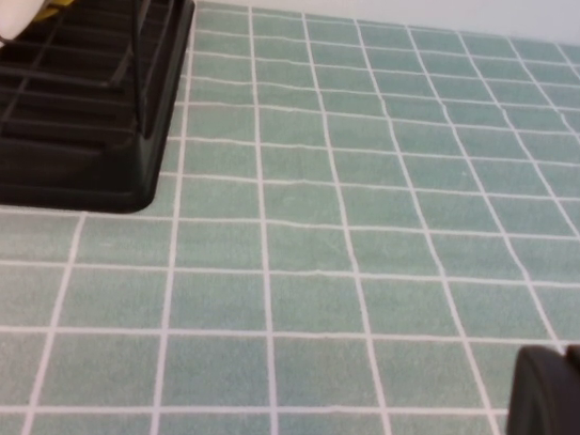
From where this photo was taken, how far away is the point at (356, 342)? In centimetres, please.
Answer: Maybe 29.4 cm.
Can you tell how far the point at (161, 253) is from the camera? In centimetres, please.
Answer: That's 31.6 cm.
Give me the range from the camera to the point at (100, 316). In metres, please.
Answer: The depth is 0.285 m.
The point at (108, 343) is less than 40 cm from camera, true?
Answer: yep
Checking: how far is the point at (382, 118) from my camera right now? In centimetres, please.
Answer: Depth: 43.4 cm.
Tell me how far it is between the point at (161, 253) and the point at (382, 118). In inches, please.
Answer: Just about 7.5 in.
